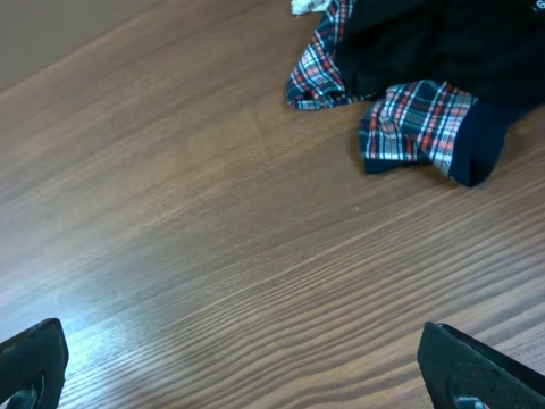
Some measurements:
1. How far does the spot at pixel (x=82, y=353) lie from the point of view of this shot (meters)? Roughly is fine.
It's roughly 0.40 meters from the lens.
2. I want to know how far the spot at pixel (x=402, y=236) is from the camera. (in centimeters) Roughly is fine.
38 centimeters from the camera.
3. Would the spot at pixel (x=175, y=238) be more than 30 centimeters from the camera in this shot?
yes
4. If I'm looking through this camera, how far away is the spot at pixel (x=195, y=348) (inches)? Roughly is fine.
The depth is 15 inches.
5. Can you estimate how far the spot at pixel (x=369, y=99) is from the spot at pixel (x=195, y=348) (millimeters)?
Approximately 346 millimeters.
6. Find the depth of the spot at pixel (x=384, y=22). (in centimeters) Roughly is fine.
Somewhere near 39 centimeters.
